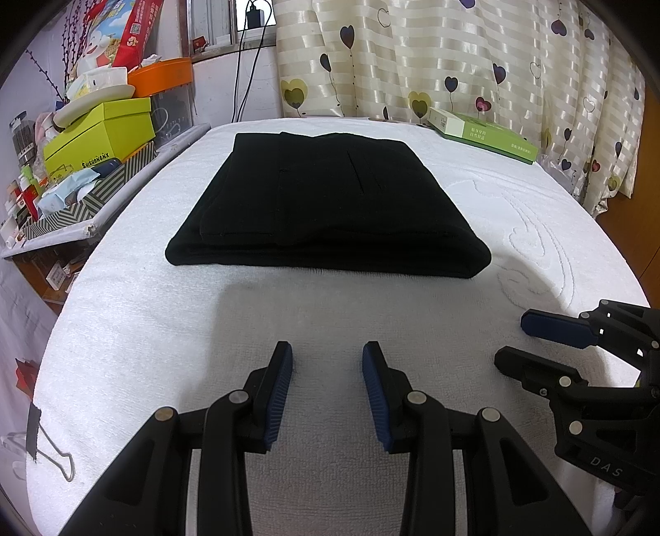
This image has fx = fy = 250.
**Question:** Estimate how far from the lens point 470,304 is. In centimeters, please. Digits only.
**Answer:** 14.7

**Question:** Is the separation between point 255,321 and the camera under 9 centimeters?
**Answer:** No.

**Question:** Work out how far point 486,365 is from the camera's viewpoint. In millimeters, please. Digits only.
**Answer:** 119

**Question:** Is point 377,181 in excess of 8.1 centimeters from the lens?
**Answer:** Yes.

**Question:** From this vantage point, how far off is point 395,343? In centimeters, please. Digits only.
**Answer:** 13.2

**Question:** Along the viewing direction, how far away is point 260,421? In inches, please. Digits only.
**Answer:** 2.7

